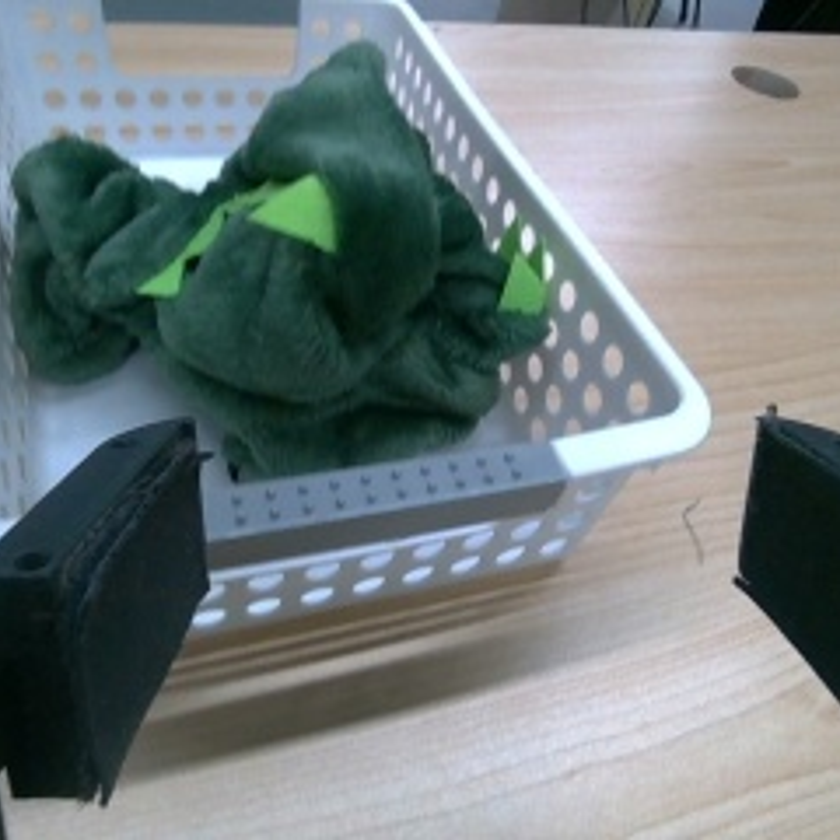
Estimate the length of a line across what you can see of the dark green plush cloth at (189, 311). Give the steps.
True size: about 14.2 cm
Edge pixels: (30, 363), (473, 221)
Apparent size = sqrt((473 - 30)^2 + (363 - 221)^2) = 465 px
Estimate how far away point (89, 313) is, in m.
0.235
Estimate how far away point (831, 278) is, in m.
0.369
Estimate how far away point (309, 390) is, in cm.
18.6
